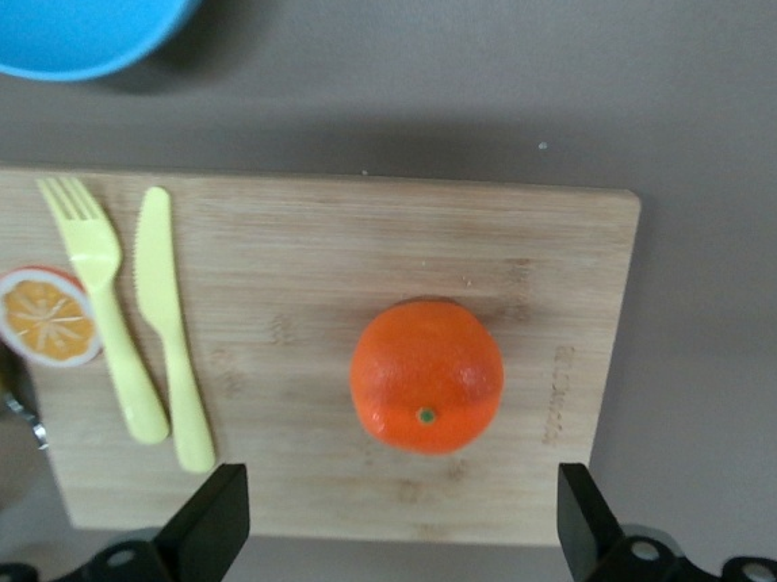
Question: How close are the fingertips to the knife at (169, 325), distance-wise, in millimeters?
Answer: about 176 mm

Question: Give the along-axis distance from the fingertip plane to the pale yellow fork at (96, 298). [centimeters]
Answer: about 10.5 cm

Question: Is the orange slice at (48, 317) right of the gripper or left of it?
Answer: left

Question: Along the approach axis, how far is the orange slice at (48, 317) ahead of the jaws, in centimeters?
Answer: about 11.3 cm

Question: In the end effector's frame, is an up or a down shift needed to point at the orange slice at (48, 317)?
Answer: up

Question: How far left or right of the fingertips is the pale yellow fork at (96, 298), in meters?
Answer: 0.164 m to the left

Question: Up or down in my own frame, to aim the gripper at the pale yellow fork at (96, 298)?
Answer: up

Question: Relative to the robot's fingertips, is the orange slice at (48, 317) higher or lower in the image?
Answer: higher

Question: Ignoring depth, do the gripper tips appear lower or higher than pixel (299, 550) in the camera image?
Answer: higher

